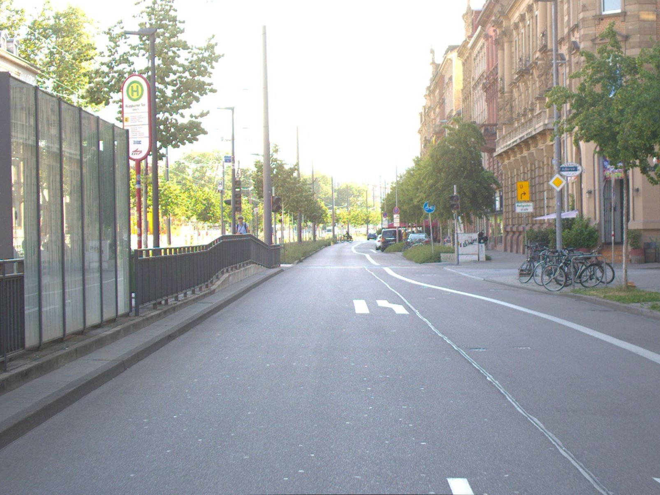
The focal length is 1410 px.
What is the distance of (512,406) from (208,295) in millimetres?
16042

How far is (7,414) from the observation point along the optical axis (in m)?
10.8

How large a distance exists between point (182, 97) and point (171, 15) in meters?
1.50

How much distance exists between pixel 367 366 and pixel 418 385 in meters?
2.01

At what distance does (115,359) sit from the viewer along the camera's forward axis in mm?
15377

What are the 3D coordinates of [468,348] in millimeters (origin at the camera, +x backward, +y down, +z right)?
(-18899, 1344, 1853)

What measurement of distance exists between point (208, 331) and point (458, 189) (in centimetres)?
5217

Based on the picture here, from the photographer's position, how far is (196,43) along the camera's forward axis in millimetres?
25265

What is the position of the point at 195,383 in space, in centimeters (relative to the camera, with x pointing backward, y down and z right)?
(-1425, 135, -136)

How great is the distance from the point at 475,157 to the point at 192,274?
1905 inches

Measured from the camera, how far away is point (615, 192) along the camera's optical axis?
191 ft

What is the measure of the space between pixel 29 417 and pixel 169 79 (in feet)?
51.5

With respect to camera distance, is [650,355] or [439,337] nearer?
[650,355]

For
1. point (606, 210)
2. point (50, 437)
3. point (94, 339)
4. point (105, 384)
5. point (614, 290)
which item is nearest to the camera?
point (50, 437)

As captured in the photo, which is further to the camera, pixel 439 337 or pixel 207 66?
pixel 207 66

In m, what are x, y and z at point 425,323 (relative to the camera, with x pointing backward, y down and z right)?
(-23.85, 1.28, 1.61)

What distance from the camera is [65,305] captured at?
15099 millimetres

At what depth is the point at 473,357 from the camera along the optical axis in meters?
17.6

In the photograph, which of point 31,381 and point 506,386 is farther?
point 506,386

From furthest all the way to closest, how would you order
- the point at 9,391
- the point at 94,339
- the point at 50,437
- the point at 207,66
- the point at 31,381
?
1. the point at 207,66
2. the point at 94,339
3. the point at 31,381
4. the point at 9,391
5. the point at 50,437

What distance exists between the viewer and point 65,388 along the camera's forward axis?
1258cm

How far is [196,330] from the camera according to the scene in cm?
2074

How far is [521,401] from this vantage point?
12.9 metres
